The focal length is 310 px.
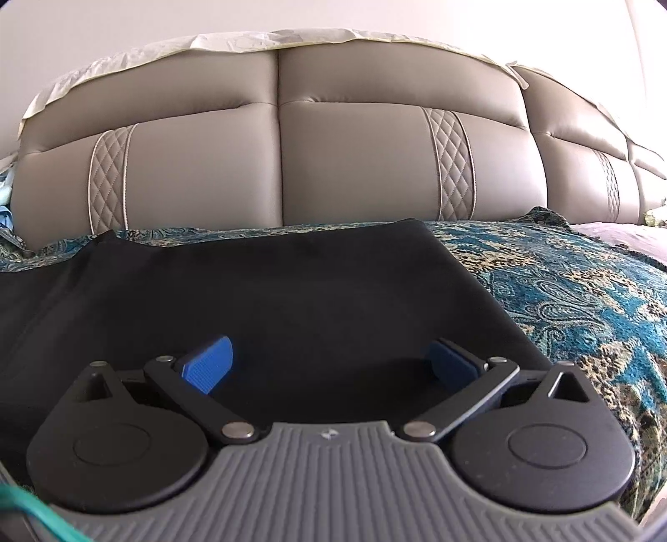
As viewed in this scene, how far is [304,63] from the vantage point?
1.795 ft

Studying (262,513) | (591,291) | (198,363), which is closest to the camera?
(262,513)

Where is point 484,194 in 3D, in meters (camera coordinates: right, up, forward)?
(0.320, 0.145, 0.575)

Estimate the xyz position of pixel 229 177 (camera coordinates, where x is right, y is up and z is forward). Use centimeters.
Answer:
(-17.4, 15.2, 50.3)

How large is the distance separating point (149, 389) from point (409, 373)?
0.113 metres

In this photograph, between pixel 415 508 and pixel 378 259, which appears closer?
pixel 415 508

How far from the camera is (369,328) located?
0.171m

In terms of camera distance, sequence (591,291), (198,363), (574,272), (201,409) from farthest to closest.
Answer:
1. (574,272)
2. (591,291)
3. (198,363)
4. (201,409)

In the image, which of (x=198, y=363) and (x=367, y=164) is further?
(x=367, y=164)

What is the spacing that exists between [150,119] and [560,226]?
0.873 m

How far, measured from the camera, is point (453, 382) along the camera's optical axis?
4.05 inches

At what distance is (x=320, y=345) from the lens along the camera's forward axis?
16.1 centimetres

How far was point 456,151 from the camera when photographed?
55.7 centimetres

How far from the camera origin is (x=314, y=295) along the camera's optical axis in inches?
7.81

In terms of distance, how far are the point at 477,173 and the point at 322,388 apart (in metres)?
0.584

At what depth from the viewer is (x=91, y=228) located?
453mm

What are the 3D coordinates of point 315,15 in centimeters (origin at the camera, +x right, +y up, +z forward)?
(-3.8, 66.0, 62.6)

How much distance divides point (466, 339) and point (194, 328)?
156 mm

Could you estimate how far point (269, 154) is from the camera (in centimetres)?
52.6

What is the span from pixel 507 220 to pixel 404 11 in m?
0.644

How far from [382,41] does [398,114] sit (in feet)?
0.644

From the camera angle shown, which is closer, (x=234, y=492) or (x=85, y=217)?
(x=234, y=492)

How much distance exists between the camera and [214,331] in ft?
0.558
